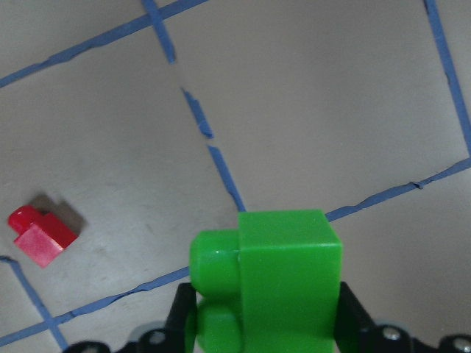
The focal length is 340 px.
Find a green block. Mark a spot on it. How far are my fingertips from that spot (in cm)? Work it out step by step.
Where the fingertips would meet: pixel (262, 302), depth ≈ 16.0 cm
Green block: pixel (266, 276), depth ≈ 12.9 cm
Forward = object depth - fingertip depth = 12.9 - 16.0 = -3.1 cm
Right of the fingertips ≈ -0.1 cm
Down from the fingertips ≈ -2.1 cm
Distance = √(forward² + right² + down²) = √((-3.1)² + (-0.1)² + (-2.1)²) = 3.7 cm
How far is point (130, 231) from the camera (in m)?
0.348
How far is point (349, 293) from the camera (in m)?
0.141
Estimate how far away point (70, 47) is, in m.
0.310
